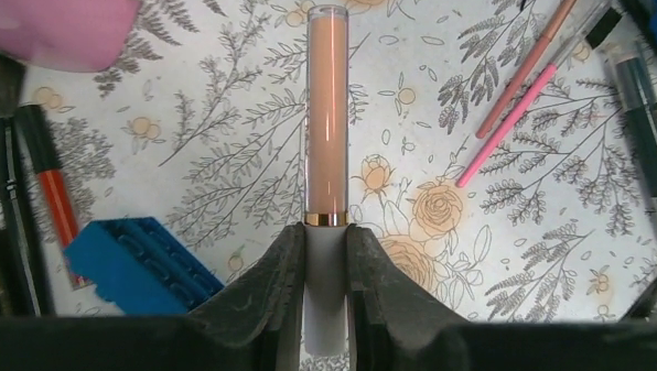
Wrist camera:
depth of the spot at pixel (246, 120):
26.5cm
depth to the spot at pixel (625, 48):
25.4cm
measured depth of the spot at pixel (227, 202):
26.3cm
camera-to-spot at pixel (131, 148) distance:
26.7cm
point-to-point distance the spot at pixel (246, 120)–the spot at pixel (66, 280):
13.3cm
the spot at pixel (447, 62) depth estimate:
26.2cm
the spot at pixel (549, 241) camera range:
25.6cm
